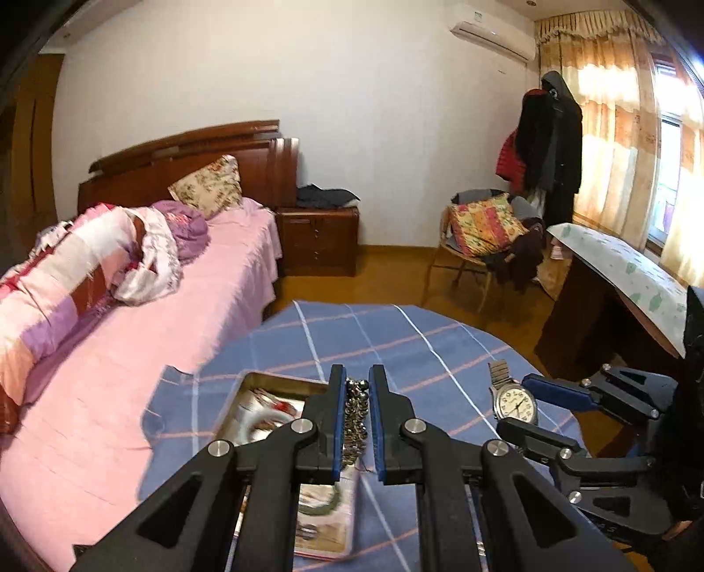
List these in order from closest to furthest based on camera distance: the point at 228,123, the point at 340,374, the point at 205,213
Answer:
the point at 340,374, the point at 205,213, the point at 228,123

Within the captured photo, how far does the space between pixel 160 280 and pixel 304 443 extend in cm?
92.2

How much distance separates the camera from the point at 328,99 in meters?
1.505

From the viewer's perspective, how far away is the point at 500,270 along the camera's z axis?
1211 millimetres

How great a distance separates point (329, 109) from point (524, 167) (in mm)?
1430

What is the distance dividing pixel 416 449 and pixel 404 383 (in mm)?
308

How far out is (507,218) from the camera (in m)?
1.301

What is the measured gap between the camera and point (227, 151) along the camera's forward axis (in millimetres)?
1431

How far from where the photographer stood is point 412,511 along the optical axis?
216 mm

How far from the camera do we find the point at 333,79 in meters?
1.418

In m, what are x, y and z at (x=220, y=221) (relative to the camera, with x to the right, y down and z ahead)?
(-0.759, -0.461, 1.347)

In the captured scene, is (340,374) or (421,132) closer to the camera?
(340,374)

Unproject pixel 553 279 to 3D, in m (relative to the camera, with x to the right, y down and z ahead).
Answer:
(1.644, -0.202, 1.797)

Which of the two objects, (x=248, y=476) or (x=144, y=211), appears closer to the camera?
(x=248, y=476)

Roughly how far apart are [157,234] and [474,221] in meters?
1.559

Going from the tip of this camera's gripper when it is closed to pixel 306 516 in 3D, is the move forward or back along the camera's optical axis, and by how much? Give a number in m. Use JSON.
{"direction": "forward", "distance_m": 0.072}

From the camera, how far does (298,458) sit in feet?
0.226

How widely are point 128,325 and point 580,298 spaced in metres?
1.750

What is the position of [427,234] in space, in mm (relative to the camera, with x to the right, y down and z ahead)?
(615, -591, 2207)

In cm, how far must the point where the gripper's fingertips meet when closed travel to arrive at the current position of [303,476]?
6.8

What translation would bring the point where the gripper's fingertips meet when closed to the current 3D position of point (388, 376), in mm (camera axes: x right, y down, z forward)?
(49, 69, 246)

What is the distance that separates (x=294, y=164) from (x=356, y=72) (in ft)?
2.831

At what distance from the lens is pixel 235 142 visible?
1.444 meters

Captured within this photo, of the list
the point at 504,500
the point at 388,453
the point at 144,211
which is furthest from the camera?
the point at 144,211

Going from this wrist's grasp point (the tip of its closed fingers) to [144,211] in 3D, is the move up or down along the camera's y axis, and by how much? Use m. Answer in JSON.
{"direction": "up", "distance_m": 0.427}

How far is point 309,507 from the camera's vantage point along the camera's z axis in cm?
20.6

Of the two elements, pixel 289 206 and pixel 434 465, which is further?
pixel 289 206
